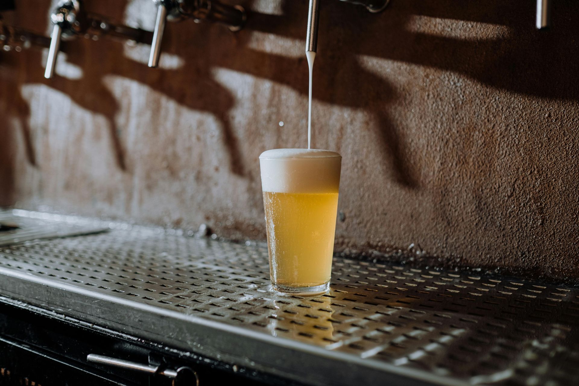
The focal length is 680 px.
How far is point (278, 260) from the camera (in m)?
0.722
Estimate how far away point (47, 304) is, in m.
0.740
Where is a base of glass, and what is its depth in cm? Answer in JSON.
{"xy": [302, 289], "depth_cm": 72.2}
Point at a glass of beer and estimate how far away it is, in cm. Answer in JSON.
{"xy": [300, 217], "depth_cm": 70.3}
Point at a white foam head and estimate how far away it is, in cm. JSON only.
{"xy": [300, 171], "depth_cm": 69.5}
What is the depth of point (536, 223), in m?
0.807
